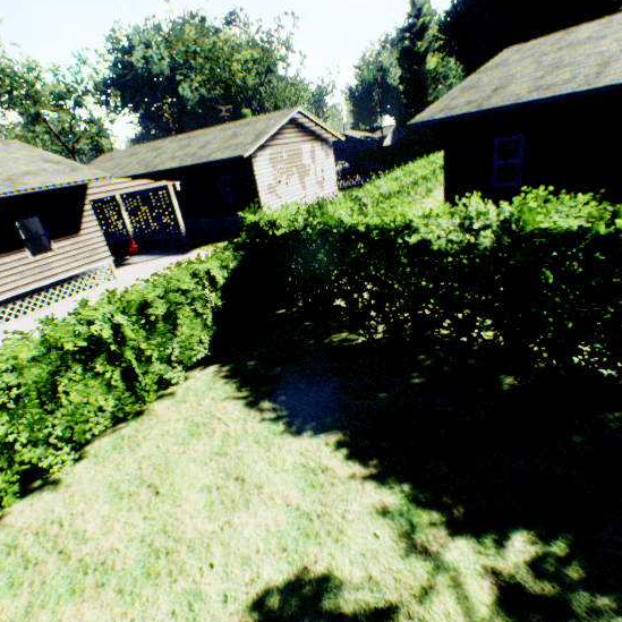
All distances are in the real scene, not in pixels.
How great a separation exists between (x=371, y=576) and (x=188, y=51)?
77.6 m

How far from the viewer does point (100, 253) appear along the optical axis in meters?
16.5

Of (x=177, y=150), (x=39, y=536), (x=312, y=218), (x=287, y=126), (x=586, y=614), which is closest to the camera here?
(x=586, y=614)

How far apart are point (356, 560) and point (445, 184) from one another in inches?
562

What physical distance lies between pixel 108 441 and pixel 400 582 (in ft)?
18.1

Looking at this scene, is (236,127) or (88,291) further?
(236,127)

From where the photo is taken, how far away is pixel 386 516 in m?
4.44

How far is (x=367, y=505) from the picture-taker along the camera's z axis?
4.61m

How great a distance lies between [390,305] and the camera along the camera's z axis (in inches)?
285

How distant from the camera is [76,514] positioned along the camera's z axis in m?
5.21

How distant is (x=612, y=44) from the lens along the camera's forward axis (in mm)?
10821

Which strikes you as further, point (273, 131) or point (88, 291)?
point (273, 131)

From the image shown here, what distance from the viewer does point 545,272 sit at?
628cm

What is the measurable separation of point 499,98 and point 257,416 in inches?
476

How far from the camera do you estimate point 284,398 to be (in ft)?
22.9

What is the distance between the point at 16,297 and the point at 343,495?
1527 cm

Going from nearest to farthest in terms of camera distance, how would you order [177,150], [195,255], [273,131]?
[195,255], [273,131], [177,150]

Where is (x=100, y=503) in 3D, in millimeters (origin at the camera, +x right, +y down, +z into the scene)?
(-3138, 2874, 5335)

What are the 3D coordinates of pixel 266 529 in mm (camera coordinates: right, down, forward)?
(-561, 2780, 4529)

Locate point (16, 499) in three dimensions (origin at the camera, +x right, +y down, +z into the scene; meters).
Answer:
(-4.45, 2.85, 5.42)

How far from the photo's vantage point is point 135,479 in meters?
5.66

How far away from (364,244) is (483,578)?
201 inches

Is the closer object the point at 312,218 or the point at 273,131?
the point at 312,218
